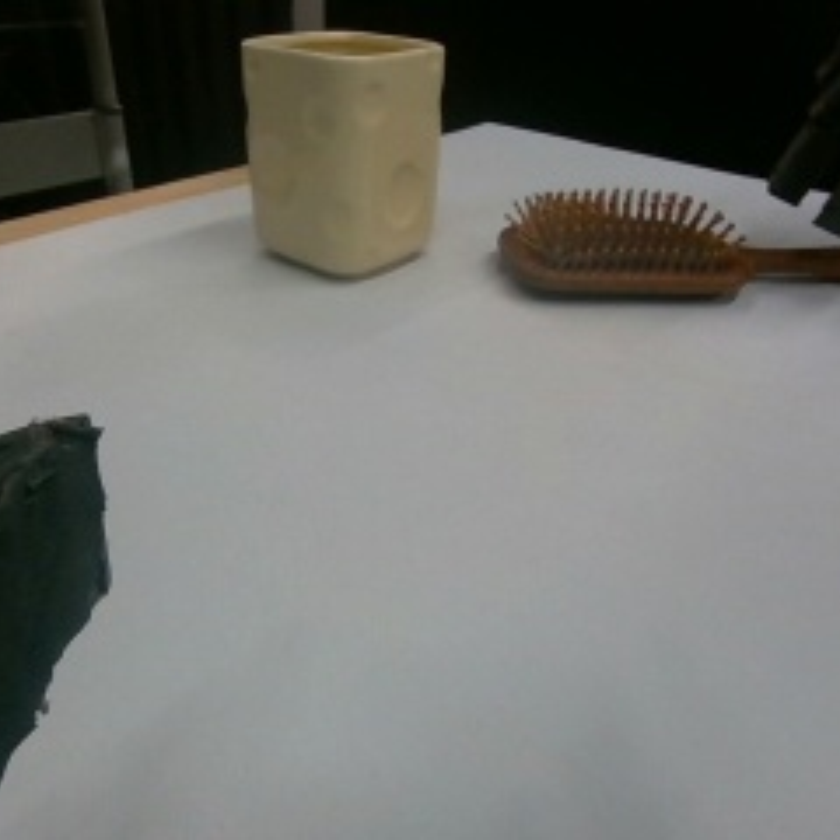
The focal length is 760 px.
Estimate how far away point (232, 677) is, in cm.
19.3
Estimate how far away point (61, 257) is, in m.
0.419
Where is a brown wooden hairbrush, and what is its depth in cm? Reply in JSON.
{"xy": [610, 239], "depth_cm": 39.9}
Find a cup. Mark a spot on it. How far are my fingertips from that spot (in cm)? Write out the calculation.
Where the fingertips would meet: pixel (470, 471), depth: about 11.4 cm
Cup: pixel (341, 85), depth: about 34.5 cm
Ahead = object depth - fingertip depth = 34.5 - 11.4 = 23.1 cm
Right of the fingertips: about -3.9 cm
Down from the fingertips: about -16.0 cm
Straight-line distance = sqrt(ahead^2 + right^2 + down^2) = sqrt(23.1^2 + (-3.9)^2 + (-16.0)^2) = 28.4 cm
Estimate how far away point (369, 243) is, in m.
0.394
